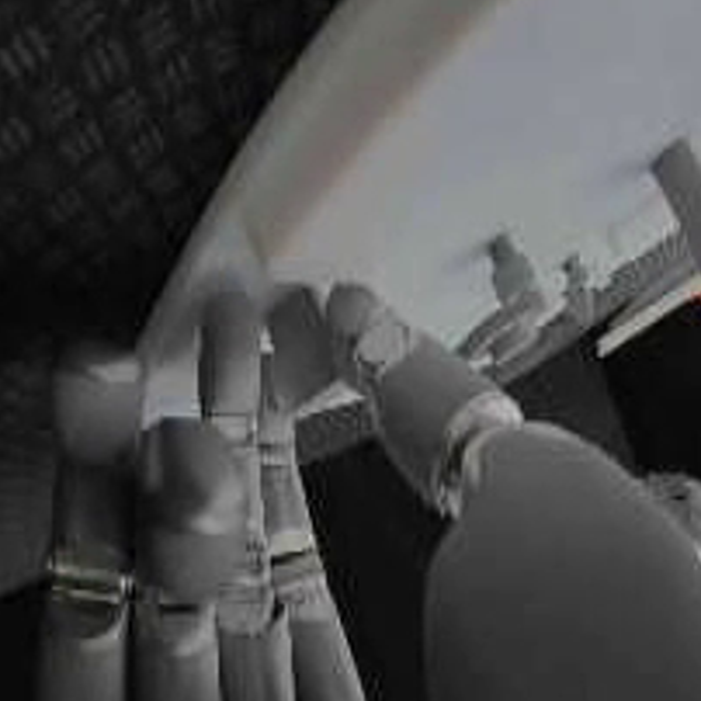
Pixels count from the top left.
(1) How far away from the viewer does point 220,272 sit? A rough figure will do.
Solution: Approximately 11 cm
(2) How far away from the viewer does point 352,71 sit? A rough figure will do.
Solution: Approximately 7 cm
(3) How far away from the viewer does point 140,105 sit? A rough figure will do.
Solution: Approximately 7 cm
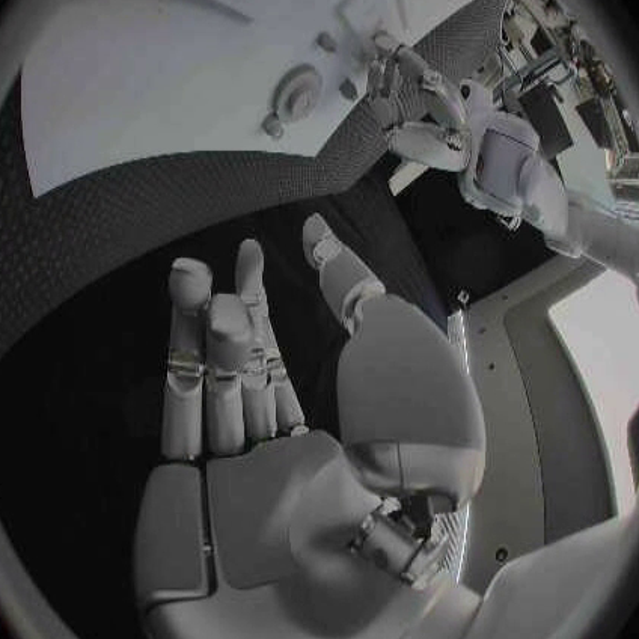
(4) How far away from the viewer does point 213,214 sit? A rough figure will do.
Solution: Approximately 27 cm
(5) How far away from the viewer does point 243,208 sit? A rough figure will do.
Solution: Approximately 32 cm
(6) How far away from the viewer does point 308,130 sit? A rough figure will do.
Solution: Approximately 26 cm
